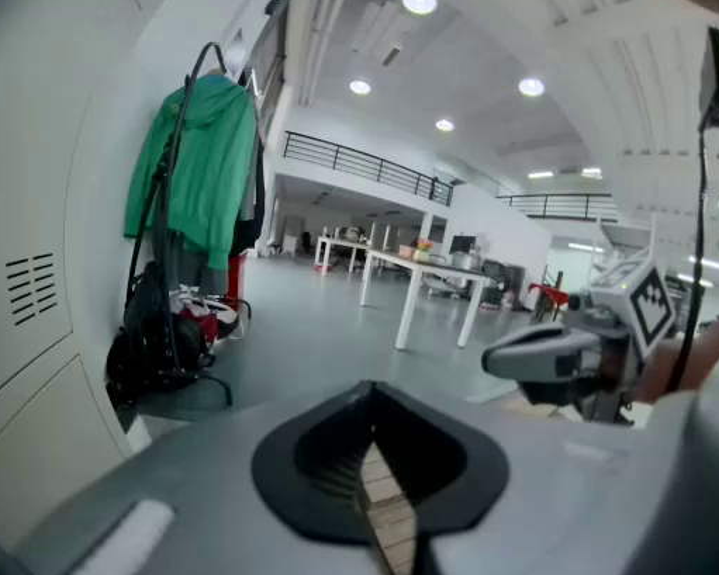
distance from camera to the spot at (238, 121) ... 0.64 metres
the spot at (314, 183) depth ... 5.53 metres
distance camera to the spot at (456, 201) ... 6.66 metres
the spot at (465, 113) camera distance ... 4.61 metres
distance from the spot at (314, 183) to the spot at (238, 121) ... 5.45 metres
